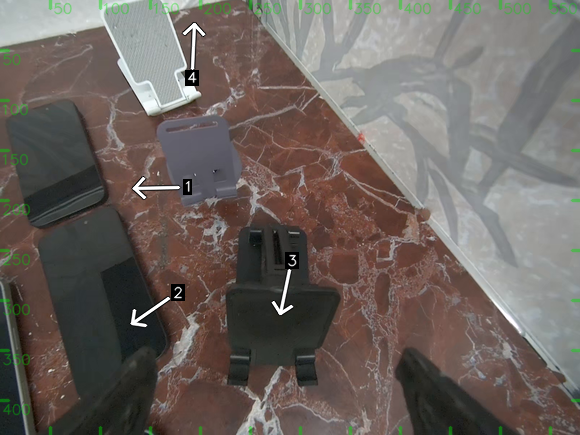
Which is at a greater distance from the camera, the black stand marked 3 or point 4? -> point 4
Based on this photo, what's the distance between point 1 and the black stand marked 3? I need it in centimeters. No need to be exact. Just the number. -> 21
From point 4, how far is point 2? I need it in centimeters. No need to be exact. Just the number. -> 42
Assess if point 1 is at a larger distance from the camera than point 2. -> yes
